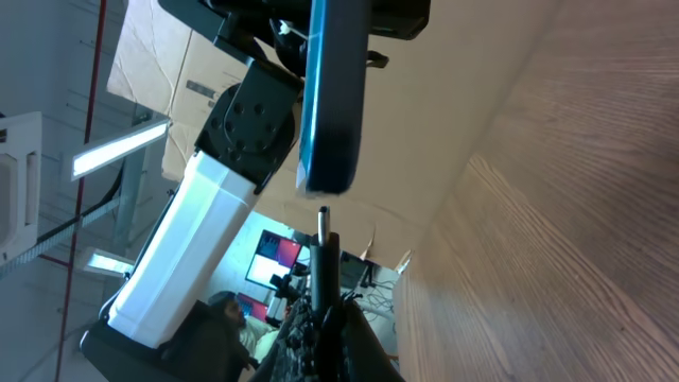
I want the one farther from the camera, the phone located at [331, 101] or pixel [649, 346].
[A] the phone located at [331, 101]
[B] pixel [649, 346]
B
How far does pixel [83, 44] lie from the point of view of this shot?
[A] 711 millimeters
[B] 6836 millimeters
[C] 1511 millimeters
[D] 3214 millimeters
D
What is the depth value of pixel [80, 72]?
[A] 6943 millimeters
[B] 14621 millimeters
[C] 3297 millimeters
C
